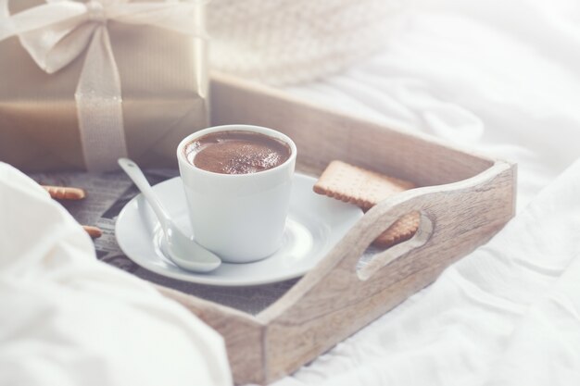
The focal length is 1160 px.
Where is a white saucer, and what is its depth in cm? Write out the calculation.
Location: (282, 266)
Edges: (117, 240), (361, 216)
Span in pixels = √((361 − 117)² + (240 − 216)²) = 245 px
Actual span ≈ 13.2 cm
Depth = focal length × actual span ÷ span in pixels = 1160 × 13.2 ÷ 245 = 62.5 cm
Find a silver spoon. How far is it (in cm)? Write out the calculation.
Location: (171, 231)
Edges: (120, 158), (204, 271)
Span in pixels = √((204 − 120)² + (271 − 158)²) = 141 px
Actual span ≈ 7.3 cm
Depth = focal length × actual span ÷ span in pixels = 1160 × 7.3 ÷ 141 = 60.1 cm
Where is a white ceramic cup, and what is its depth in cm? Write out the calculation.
Location: (238, 202)
Edges: (218, 126), (253, 260)
Span in pixels = √((253 − 218)² + (260 − 126)²) = 138 px
Actual span ≈ 7.1 cm
Depth = focal length × actual span ÷ span in pixels = 1160 × 7.1 ÷ 138 = 59.7 cm
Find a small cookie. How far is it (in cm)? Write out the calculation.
Location: (368, 196)
Edges: (327, 167), (416, 230)
Span in pixels = √((416 − 327)² + (230 − 167)²) = 109 px
Actual span ≈ 6.2 cm
Depth = focal length × actual span ÷ span in pixels = 1160 × 6.2 ÷ 109 = 66.0 cm
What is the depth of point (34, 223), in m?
0.538
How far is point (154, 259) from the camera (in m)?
0.595
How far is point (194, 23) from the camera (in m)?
0.702
